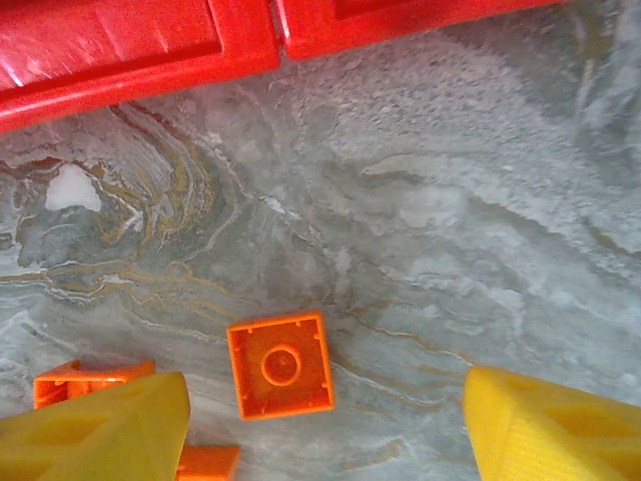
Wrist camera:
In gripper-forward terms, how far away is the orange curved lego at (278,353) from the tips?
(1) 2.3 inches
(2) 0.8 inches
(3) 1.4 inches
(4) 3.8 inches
3
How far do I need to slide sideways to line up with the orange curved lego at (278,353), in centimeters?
1.6 centimeters to the left
